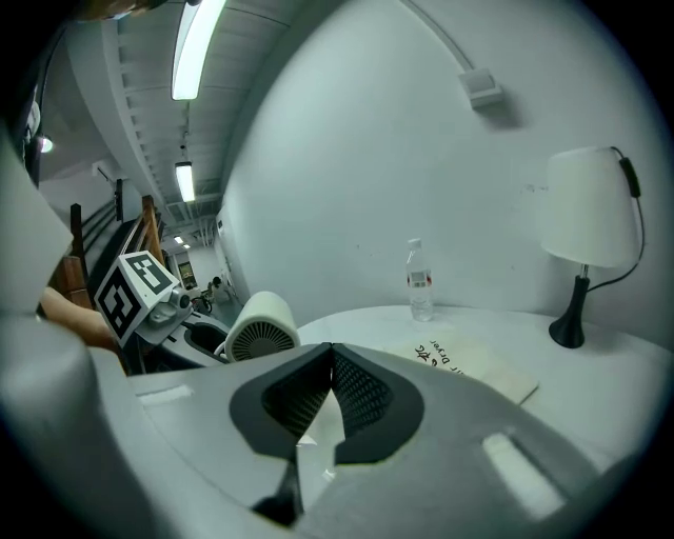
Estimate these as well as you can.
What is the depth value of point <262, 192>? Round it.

4ft

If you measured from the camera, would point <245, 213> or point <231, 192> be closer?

point <245, 213>

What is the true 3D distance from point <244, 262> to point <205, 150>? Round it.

5ft

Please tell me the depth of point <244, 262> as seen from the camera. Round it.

7ft

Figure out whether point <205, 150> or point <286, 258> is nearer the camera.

point <286, 258>

